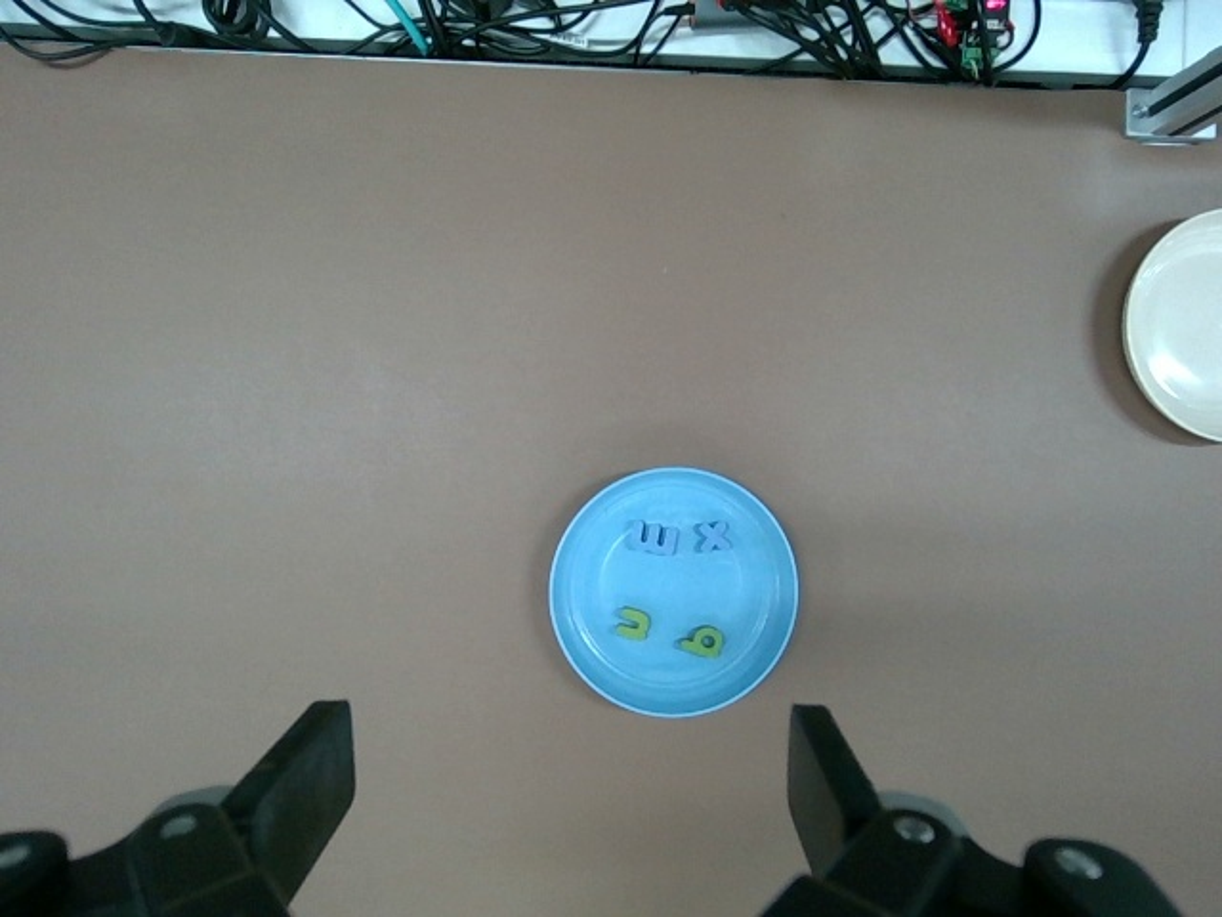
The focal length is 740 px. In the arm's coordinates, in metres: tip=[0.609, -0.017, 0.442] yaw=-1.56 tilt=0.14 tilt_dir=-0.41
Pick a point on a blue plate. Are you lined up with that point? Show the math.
Blue plate: pixel (673, 568)
Where the gripper would land: (574, 567)
Gap right in the picture ≈ 0.081 m
Gap up in the picture ≈ -0.004 m
Picture right, in the arm's axes = (cos(yaw), sin(yaw)) = (cos(-1.56), sin(-1.56)) = (0.011, -1.000)
Picture up, in the arm's axes = (-sin(yaw), cos(yaw)) = (1.000, 0.011)
Move = gap right · picture right + gap up · picture up = 0.081 · (0.011, -1.000) + (-0.004) · (1.000, 0.011) = (-0.003, -0.081) m
New position = tip + move = (0.609, -0.017) + (-0.003, -0.081) = (0.606, -0.098) m
Distance to move = √((-0.003)² + (-0.081)²) = 0.081 m
Lined up (within 0.02 m)? 0.081 ≥ 0.02, so no
